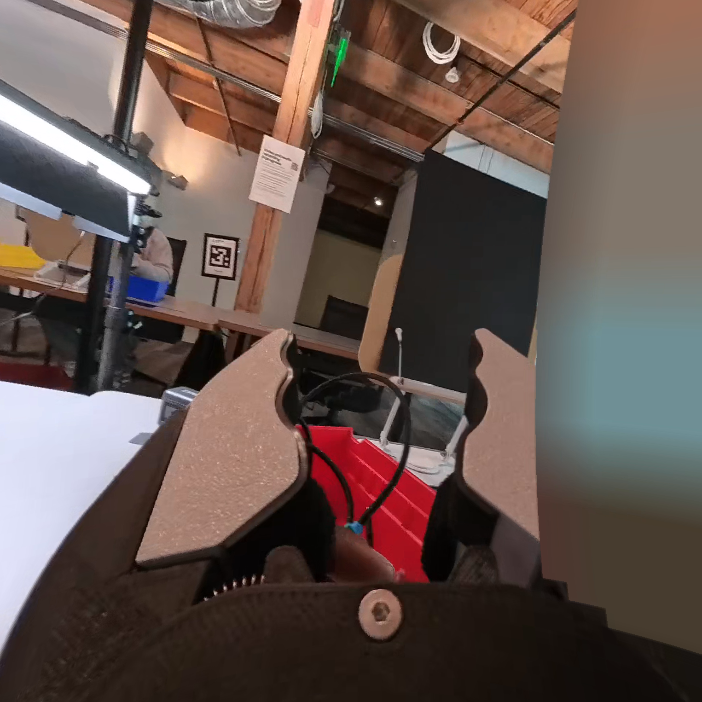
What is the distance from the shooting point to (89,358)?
1.42m

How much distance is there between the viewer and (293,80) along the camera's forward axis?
101.66 inches

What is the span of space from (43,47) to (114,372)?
5.03 meters

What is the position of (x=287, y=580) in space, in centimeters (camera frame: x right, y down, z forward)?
(-0.9, 3.5, 5.6)

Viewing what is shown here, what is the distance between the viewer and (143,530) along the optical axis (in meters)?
0.07

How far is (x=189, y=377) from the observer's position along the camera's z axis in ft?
7.05

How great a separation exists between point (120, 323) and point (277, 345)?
697mm

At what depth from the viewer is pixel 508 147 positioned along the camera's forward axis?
424.9 centimetres

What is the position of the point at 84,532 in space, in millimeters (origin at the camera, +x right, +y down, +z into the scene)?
(-45, 31, 67)

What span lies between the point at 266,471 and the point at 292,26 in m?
4.58

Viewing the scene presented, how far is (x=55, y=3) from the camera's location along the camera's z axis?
3.74 meters

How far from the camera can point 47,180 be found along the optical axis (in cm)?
49.1

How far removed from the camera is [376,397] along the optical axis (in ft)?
7.34

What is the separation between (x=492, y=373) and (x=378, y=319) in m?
0.55

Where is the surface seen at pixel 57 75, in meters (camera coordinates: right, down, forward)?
(-2.841, -2.692, 4.001)

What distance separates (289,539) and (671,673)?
0.06m

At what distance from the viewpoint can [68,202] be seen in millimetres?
508

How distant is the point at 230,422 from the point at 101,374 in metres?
0.74
